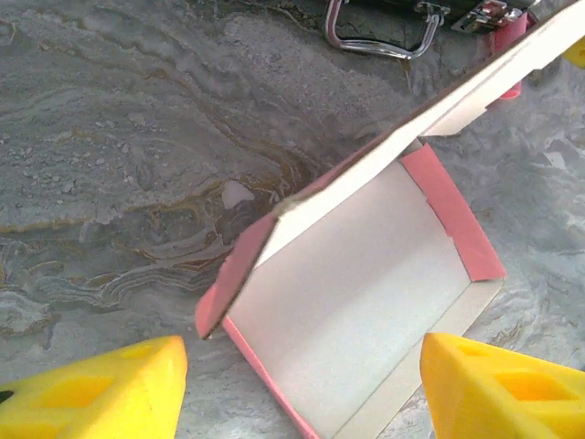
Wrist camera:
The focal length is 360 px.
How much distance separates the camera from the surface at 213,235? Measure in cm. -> 23.1 centimetres
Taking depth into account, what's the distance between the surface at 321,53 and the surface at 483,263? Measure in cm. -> 21.8 centimetres
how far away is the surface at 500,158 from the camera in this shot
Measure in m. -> 0.354 metres
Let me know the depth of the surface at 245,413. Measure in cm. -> 22.4 centimetres
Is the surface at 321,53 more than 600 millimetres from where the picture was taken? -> No
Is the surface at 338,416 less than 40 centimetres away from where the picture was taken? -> Yes
